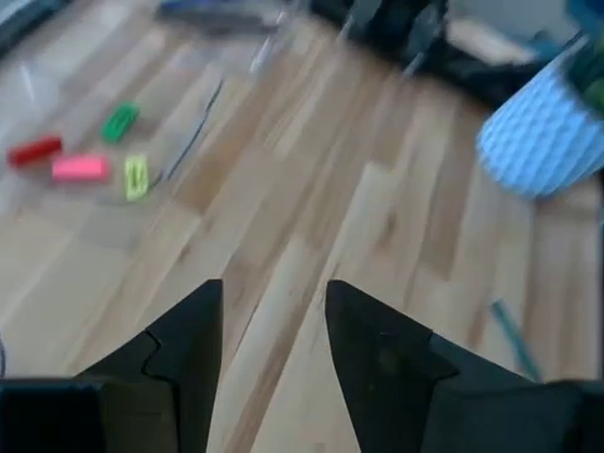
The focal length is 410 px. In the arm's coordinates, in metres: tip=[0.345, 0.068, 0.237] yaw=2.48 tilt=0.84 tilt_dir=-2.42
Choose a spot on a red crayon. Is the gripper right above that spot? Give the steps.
Red crayon: at (33, 151)
Spot straight below the gripper: (193, 394)
Gap right in the picture ≈ -0.164 m
Gap up in the picture ≈ 0.208 m
Picture right, in the arm's axes = (cos(yaw), sin(yaw)) = (cos(2.48), sin(2.48)) = (-0.789, 0.614)
Picture up, in the arm's axes = (-sin(yaw), cos(yaw)) = (-0.614, -0.789)
Move = gap right × picture right + gap up × picture up = -0.164 × (-0.789, 0.614) + 0.208 × (-0.614, -0.789) = (0.002, -0.265) m
Target = tip + move = (0.345, 0.068) + (0.002, -0.265) = (0.347, -0.197) m
Distance to move = √(0.002² + (-0.265)²) = 0.265 m
Lined up (within 0.02 m)? 0.265 ≥ 0.02, so no
